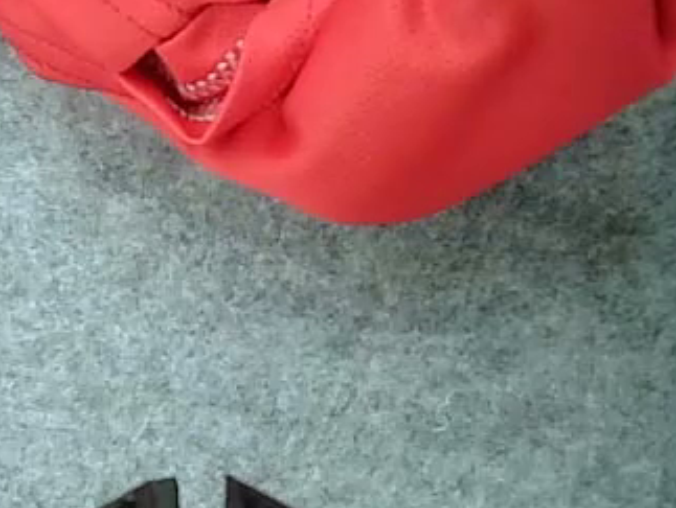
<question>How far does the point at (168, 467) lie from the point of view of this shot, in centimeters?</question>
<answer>The depth is 21.7 centimeters.</answer>
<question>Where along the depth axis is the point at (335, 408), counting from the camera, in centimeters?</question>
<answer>Around 21.8 centimeters.</answer>
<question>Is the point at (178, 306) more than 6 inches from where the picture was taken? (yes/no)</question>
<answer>yes</answer>
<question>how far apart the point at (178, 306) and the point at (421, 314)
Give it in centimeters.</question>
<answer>I'd say 5.5 centimeters.</answer>
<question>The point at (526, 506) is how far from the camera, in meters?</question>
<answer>Looks like 0.222 meters.</answer>
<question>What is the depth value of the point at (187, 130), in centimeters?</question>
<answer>Estimated at 18.0 centimeters.</answer>
